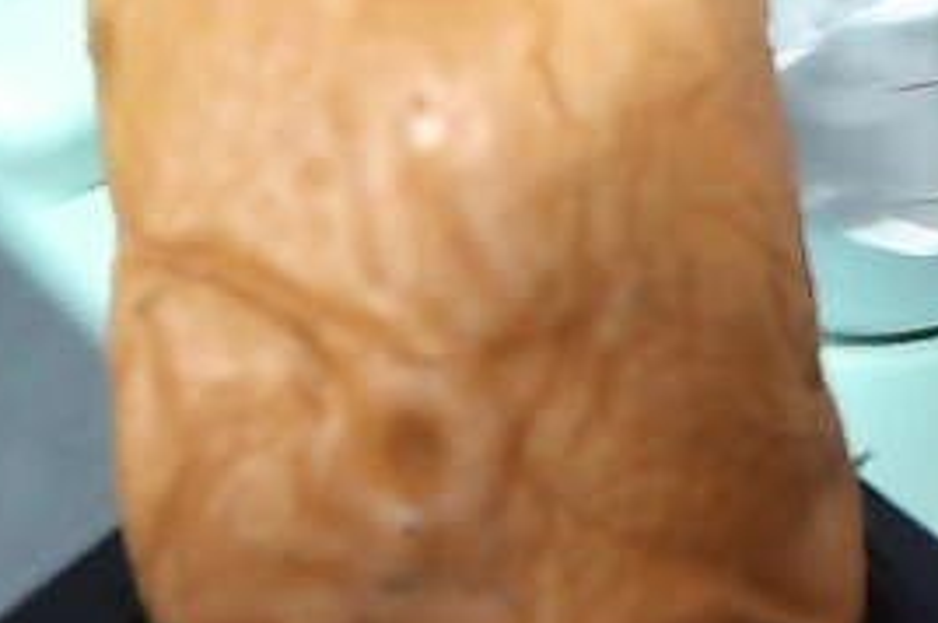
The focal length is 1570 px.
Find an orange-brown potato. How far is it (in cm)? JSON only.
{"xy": [463, 260], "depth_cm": 9.3}
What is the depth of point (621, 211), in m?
0.096
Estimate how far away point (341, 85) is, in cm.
9.5
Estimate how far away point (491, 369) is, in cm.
9.3
